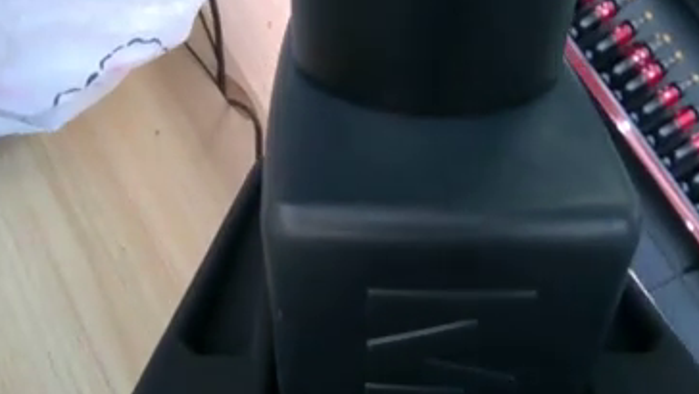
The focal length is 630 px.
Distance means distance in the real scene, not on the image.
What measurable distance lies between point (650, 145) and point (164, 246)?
164.4 cm

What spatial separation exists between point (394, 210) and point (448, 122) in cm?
1.4

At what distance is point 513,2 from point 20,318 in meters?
0.198

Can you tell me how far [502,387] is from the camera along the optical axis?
70mm

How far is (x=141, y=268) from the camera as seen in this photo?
0.267 meters

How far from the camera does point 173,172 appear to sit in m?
0.332

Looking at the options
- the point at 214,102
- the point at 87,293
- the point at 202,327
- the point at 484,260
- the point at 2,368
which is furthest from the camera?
the point at 214,102

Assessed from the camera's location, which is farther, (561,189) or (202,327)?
(202,327)

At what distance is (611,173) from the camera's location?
6.3cm

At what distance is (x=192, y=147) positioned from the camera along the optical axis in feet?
1.187

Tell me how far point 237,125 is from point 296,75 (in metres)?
0.361

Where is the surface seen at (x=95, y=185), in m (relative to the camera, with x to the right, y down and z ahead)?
(-0.110, -0.005, 0.274)

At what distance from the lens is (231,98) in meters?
0.455

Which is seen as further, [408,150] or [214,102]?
[214,102]

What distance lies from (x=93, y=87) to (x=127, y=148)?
51mm

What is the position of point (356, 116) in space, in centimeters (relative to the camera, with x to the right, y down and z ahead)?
(0.1, -0.9, 6.9)

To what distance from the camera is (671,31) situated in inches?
69.50

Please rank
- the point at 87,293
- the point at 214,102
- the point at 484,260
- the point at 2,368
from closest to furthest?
the point at 484,260 < the point at 2,368 < the point at 87,293 < the point at 214,102

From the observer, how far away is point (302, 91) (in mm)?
72

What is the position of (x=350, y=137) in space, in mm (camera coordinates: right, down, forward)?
(0, -6, 66)

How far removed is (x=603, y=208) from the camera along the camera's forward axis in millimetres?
60

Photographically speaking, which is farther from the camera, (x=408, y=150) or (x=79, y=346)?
(x=79, y=346)
